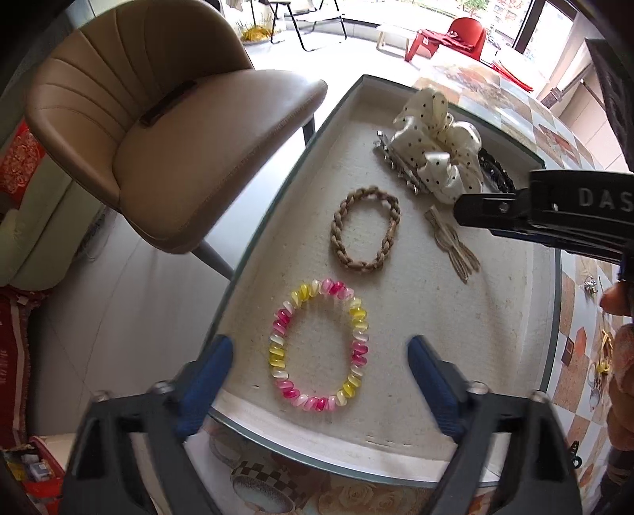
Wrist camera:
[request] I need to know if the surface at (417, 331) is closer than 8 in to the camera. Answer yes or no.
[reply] Yes
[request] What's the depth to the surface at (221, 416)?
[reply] Around 4.0 in
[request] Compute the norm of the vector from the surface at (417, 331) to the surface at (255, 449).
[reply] Around 5.0 in
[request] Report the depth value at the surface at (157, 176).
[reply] Around 13.1 in
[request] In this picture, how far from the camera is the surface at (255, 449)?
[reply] Around 4.7 in
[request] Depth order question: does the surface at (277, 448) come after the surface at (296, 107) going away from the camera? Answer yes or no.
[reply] No
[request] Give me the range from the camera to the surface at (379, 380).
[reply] Around 5.2 in
